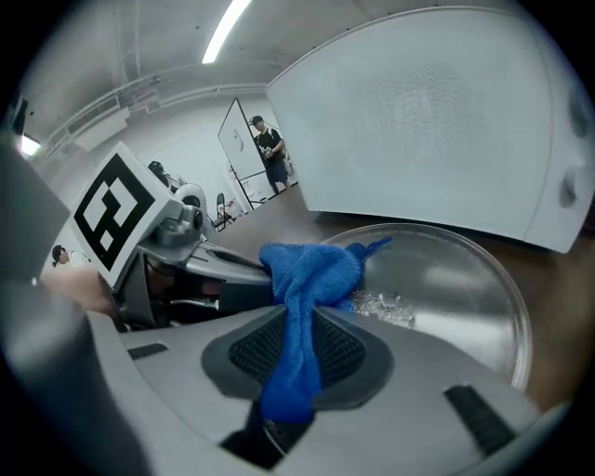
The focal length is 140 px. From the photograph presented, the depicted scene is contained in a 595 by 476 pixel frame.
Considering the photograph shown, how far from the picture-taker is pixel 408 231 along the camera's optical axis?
160 mm

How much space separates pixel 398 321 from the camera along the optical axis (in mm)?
92

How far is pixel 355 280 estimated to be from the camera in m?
0.115

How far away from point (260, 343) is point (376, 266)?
0.134m

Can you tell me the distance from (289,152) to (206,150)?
3334 mm

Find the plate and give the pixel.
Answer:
(447,288)

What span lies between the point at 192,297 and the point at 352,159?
0.745 feet

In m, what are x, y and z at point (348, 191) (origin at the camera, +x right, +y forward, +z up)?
(0.074, 0.202, 0.071)

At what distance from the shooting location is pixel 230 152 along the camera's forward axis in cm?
193.5

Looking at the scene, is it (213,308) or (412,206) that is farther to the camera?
(412,206)

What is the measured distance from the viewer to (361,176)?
17.4 centimetres

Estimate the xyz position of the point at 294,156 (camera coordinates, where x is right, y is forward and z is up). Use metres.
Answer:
(-0.010, 0.225, 0.141)

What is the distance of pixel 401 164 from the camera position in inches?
5.13

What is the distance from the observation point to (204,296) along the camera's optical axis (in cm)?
9.0

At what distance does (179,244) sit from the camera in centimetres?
8.5

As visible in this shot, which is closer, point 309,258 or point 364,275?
point 309,258

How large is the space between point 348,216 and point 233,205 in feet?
10.092

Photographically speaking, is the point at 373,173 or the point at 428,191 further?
the point at 373,173

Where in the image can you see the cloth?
(306, 274)
